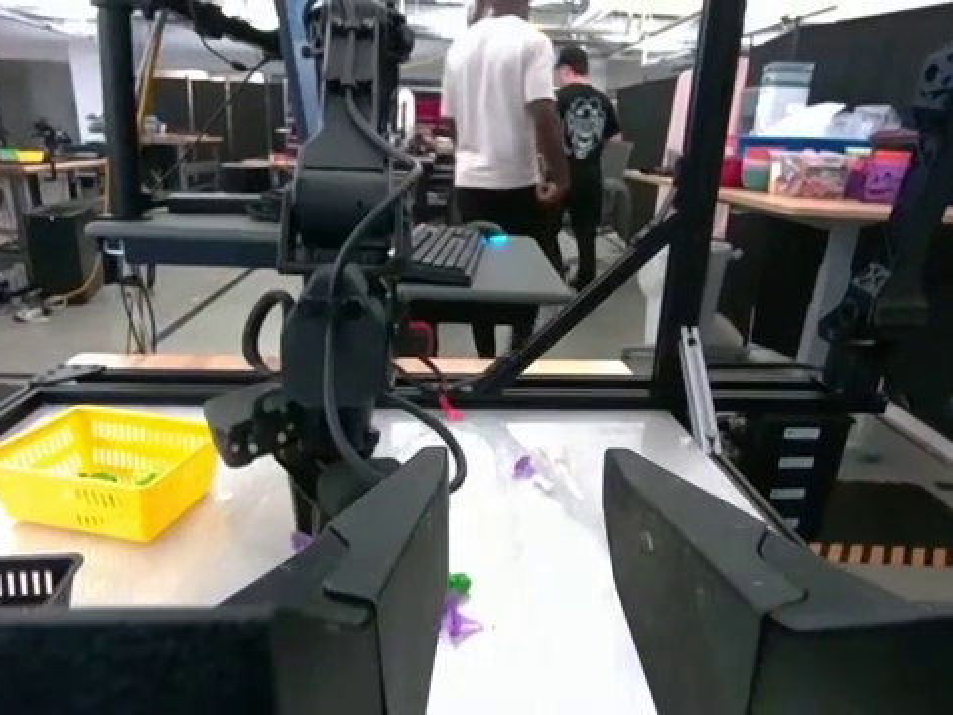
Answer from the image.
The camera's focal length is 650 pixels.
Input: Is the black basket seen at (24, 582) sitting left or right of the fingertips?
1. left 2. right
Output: 1
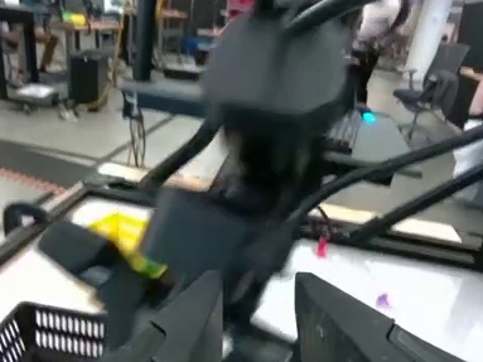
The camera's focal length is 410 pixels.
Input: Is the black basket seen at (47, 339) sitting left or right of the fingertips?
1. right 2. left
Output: 2
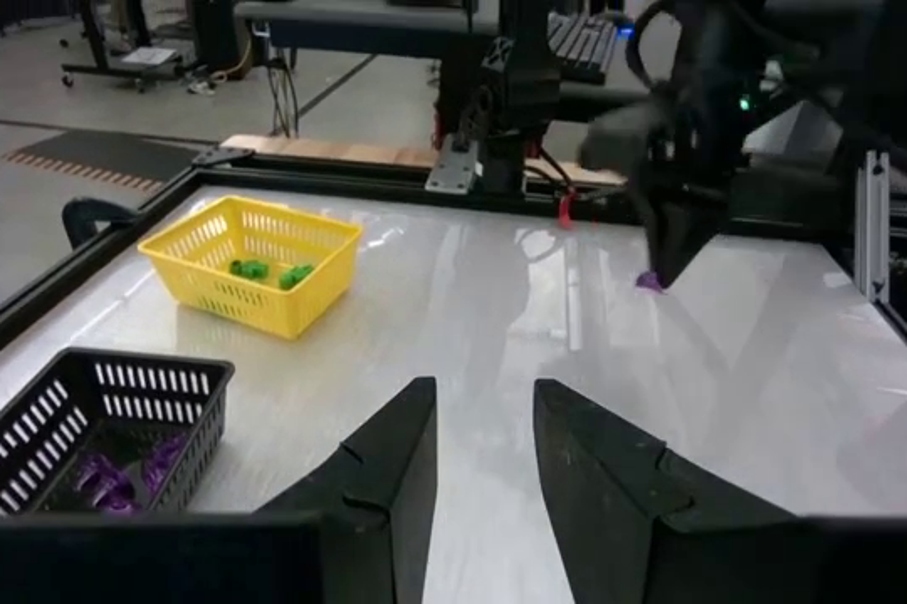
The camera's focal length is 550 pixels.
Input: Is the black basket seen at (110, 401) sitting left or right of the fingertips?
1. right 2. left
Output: 2
